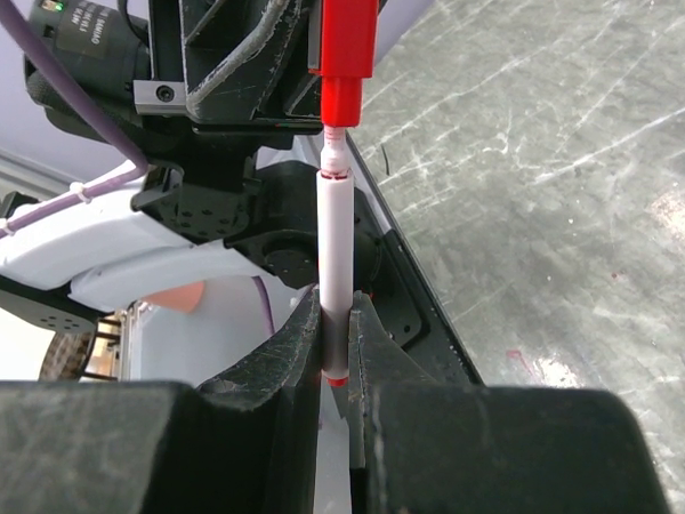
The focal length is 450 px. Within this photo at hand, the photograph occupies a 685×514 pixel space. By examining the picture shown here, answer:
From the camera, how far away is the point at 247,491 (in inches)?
1.97

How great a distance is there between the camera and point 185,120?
0.805 ft

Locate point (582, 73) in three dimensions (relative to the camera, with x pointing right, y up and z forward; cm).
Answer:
(19.3, 14.7, 34.9)

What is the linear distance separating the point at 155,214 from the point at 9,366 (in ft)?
7.632

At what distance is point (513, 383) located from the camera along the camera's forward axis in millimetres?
306

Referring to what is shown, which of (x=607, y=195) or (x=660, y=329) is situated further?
(x=607, y=195)

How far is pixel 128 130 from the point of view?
238 millimetres

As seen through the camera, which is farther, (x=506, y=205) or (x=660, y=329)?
(x=506, y=205)

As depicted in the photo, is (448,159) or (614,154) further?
(448,159)

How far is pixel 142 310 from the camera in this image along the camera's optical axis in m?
0.826

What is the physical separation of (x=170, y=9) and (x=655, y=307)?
0.293 m

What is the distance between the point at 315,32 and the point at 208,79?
48mm

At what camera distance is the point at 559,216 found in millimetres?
323

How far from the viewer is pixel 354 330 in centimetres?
10.7

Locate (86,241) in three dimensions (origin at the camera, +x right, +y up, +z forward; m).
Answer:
(-0.190, 0.011, 0.335)

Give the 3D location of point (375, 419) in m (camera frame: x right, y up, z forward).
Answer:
(0.002, -0.012, 0.033)

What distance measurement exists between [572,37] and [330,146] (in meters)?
0.367

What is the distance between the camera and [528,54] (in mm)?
396

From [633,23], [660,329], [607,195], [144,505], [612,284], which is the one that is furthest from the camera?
[633,23]

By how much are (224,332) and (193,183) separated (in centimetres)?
36.3

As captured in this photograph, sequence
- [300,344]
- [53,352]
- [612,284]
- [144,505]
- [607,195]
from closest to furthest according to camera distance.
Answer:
[144,505] → [300,344] → [612,284] → [607,195] → [53,352]

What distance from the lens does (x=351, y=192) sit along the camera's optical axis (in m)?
0.112

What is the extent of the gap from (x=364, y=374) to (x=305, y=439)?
0.015 metres
